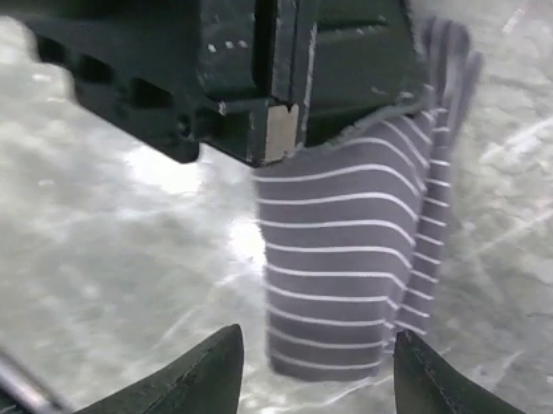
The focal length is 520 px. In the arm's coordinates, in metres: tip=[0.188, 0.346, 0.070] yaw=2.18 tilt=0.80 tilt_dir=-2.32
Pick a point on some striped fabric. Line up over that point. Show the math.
Striped fabric: pixel (354, 214)
Spot straight below the gripper: (323, 335)
Error right in the image ≈ 0.011 m
Error up in the image ≈ 0.036 m
Image right, in the arm's axes = (cos(yaw), sin(yaw)) = (cos(2.18), sin(2.18)) = (-0.572, 0.820)
Image up, in the arm's axes = (-sin(yaw), cos(yaw)) = (-0.820, -0.572)
Move = error right * image right + error up * image up = 0.011 * (-0.572, 0.820) + 0.036 * (-0.820, -0.572) = (-0.036, -0.012) m
New position = tip + move = (0.188, 0.346) + (-0.036, -0.012) = (0.152, 0.334) m
Distance to move = sqrt((-0.036)^2 + (-0.012)^2) = 0.038 m
Lined up to begin with (within 0.02 m)? 0.038 >= 0.02, so no
